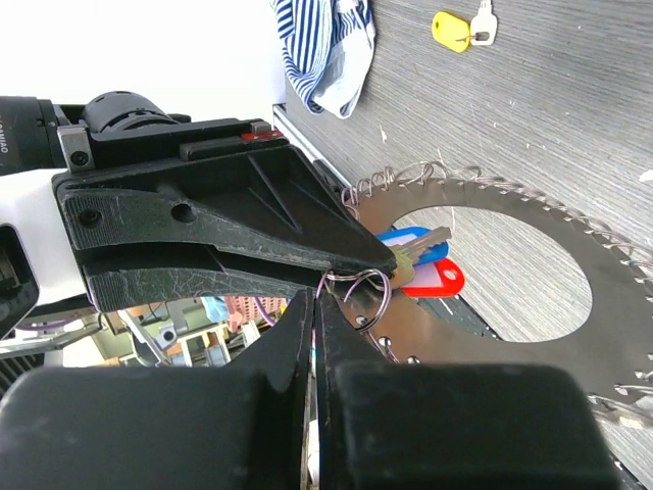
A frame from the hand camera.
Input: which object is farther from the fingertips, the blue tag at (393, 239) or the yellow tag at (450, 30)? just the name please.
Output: The yellow tag.
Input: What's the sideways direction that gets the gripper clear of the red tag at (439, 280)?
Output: Left.
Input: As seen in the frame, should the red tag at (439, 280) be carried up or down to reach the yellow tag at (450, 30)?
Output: Up.
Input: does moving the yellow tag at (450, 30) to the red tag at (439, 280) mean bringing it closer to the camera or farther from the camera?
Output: Closer.
